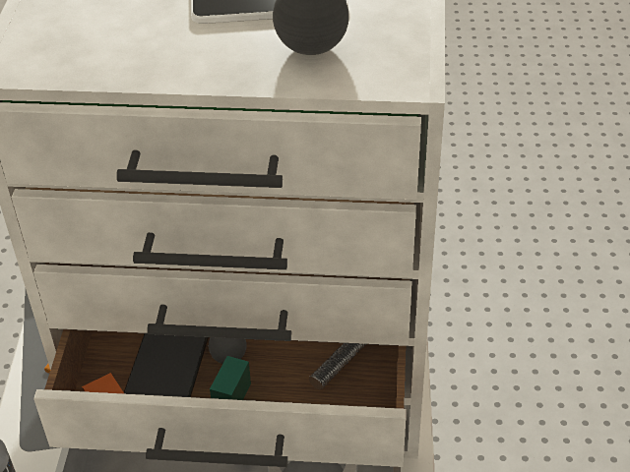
### Give the depth of the block @ x=231, y=380 relative to the camera.
1. 0.57 meters
2. 0.82 meters
3. 1.20 meters
3

### Nearer to camera: the ball @ x=226, y=348, or the spot at pixel x=30, y=223?
1. the ball @ x=226, y=348
2. the spot at pixel x=30, y=223
2

### Which object has the greater depth, the spot at pixel x=1, y=226 or the spot at pixel x=309, y=451?
1. the spot at pixel x=309, y=451
2. the spot at pixel x=1, y=226
2

### is the camera less than 0.72 meters away from the spot at pixel x=107, y=347
1. Yes
2. No
2

### what is distance of the spot at pixel x=431, y=368 to the camera
1. 2.37 meters
2. 4.91 meters
3. 1.64 meters
4. 3.41 meters
1

